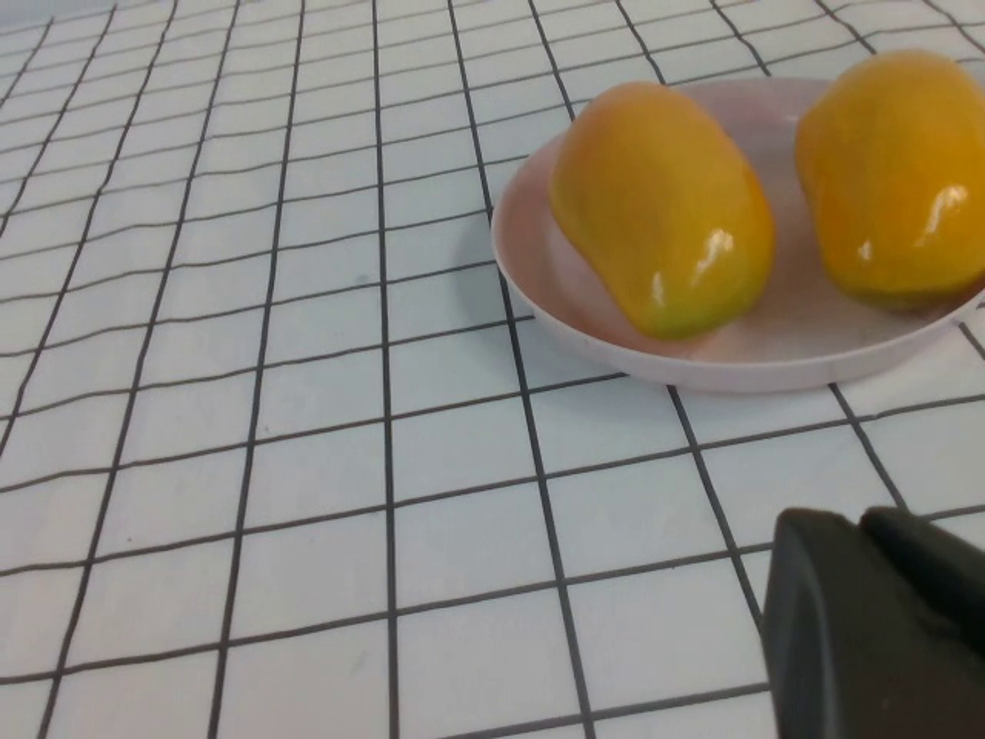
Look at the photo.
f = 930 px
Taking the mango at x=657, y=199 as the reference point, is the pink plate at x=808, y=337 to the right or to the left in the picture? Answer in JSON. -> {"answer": "right"}
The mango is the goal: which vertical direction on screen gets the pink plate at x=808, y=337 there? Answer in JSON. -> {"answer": "up"}
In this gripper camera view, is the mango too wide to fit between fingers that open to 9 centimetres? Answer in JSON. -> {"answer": false}
